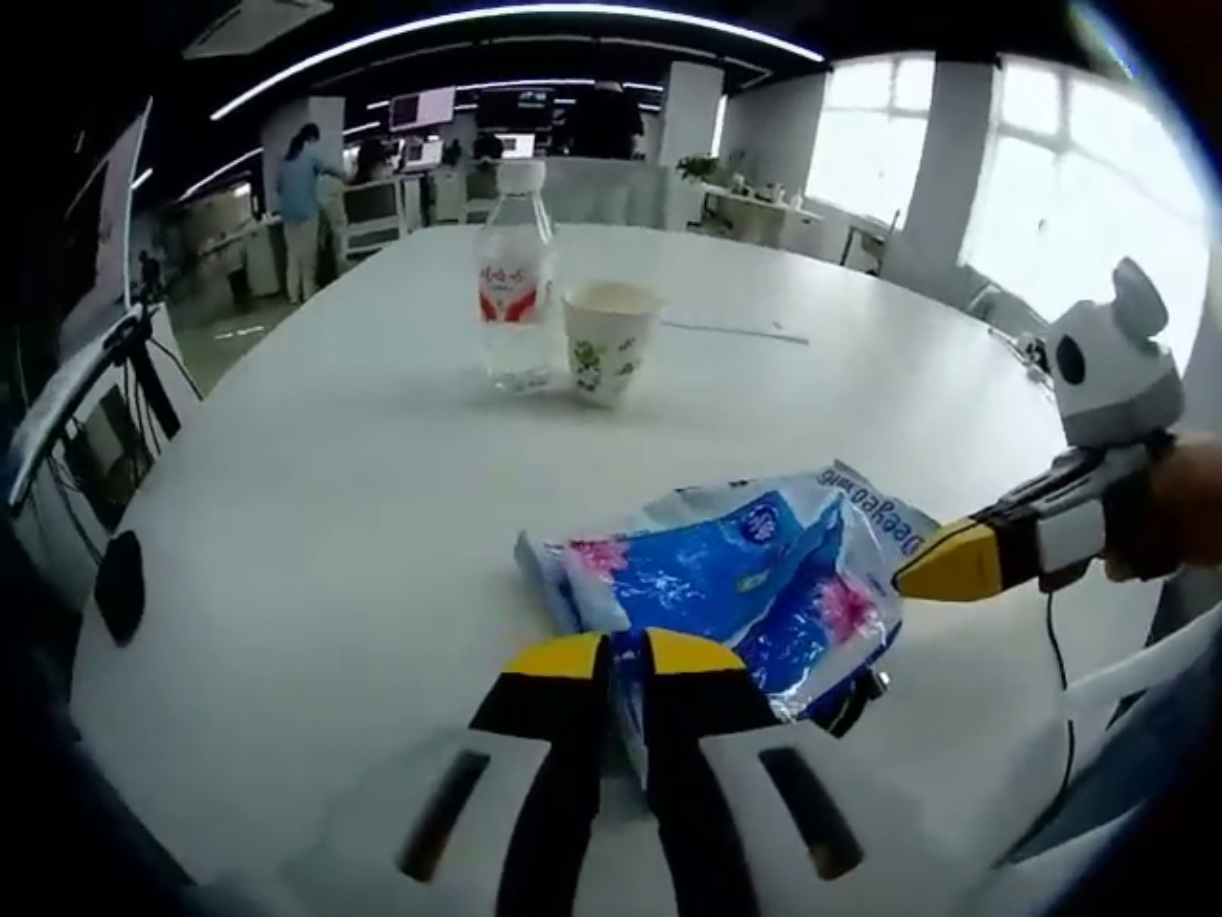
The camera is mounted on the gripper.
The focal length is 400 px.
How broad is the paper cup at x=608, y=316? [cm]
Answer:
I'd estimate 5.6 cm.
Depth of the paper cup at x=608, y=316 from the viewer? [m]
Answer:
Somewhere near 0.250 m.
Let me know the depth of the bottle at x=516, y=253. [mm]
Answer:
It's 234 mm away.
